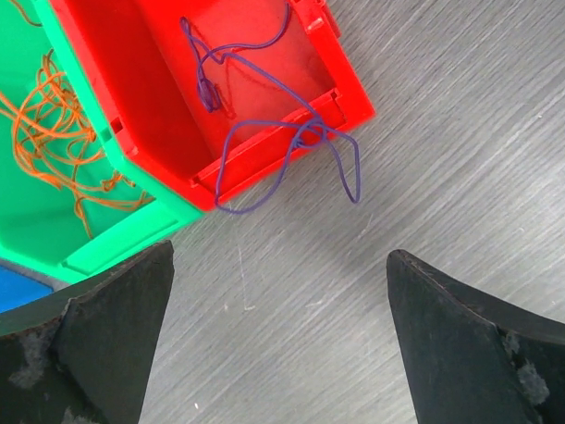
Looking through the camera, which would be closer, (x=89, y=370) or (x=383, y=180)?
(x=89, y=370)

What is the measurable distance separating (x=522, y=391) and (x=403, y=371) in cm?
20.8

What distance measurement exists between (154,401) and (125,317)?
25.5 cm

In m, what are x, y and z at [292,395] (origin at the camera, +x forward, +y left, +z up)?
(0.282, -0.007, -0.130)

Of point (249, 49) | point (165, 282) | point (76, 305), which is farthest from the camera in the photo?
point (249, 49)

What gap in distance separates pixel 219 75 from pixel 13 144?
0.491 feet

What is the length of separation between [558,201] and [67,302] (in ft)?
0.786

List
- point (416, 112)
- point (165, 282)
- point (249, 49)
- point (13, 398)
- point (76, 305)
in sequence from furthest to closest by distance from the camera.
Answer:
1. point (249, 49)
2. point (416, 112)
3. point (165, 282)
4. point (76, 305)
5. point (13, 398)

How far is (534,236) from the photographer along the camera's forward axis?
223 millimetres

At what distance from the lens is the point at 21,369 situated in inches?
2.59

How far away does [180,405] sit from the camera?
0.314 m

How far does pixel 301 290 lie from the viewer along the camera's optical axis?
27.1cm

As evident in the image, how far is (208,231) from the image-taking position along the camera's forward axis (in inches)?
11.38

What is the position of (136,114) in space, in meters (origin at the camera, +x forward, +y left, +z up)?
(0.218, 0.080, 0.053)

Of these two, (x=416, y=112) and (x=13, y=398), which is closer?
(x=13, y=398)

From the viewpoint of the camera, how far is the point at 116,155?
21.1 centimetres

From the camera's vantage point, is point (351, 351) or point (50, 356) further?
point (351, 351)

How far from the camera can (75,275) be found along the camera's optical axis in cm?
27.1

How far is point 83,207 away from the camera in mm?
302

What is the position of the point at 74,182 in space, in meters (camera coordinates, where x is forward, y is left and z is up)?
(0.292, 0.152, 0.021)

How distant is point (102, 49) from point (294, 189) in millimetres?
138

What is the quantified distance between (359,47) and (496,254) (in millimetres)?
147

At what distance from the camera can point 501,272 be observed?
0.756 ft
